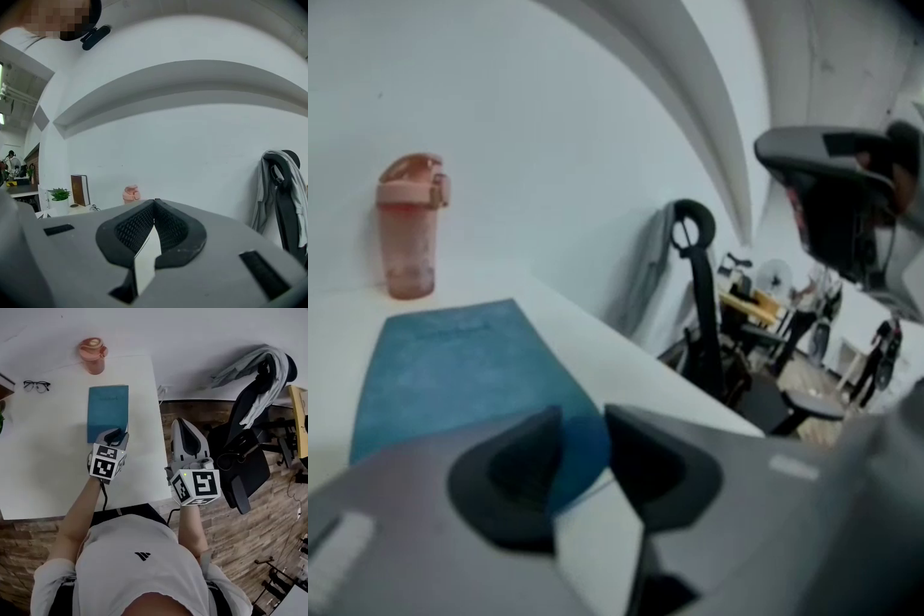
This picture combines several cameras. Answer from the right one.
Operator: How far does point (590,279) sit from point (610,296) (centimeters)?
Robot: The distance is about 13 centimeters.
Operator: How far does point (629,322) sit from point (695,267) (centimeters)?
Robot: The distance is about 32 centimeters.
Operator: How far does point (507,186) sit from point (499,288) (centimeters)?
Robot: The distance is about 17 centimeters.
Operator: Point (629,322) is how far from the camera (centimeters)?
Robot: That's 75 centimeters.
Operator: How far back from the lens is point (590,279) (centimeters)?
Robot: Around 53 centimeters.
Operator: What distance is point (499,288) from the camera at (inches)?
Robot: I'd estimate 11 inches.
